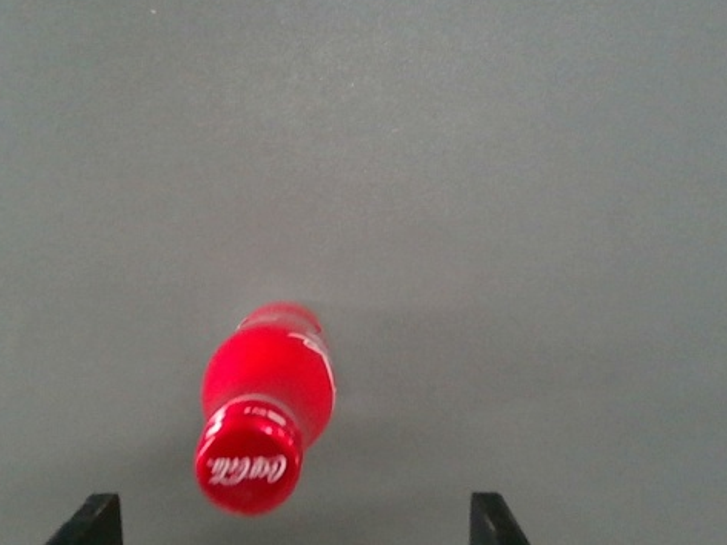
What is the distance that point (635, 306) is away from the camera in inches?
13.99

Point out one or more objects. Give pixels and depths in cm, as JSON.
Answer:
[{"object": "bottle", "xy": [262, 418], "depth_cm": 14.8}]

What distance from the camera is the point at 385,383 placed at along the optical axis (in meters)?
0.342

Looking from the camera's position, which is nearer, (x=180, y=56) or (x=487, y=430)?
(x=180, y=56)

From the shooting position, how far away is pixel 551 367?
0.352m

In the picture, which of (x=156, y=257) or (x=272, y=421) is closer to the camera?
(x=272, y=421)

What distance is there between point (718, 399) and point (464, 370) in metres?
0.156

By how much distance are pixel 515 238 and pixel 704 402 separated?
0.505 feet

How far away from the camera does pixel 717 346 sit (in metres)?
0.361

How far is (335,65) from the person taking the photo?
33.1cm

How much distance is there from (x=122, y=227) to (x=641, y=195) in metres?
0.296

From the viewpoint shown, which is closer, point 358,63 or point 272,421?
point 272,421

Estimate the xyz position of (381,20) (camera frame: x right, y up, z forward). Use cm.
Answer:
(1.0, 13.9, 33.3)

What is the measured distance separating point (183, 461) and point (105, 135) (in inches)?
7.45

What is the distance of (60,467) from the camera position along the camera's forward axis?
32.5 centimetres

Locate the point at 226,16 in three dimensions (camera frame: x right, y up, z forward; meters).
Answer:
(-0.075, 0.140, 0.324)

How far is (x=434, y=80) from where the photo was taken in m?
0.337

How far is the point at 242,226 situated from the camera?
330mm
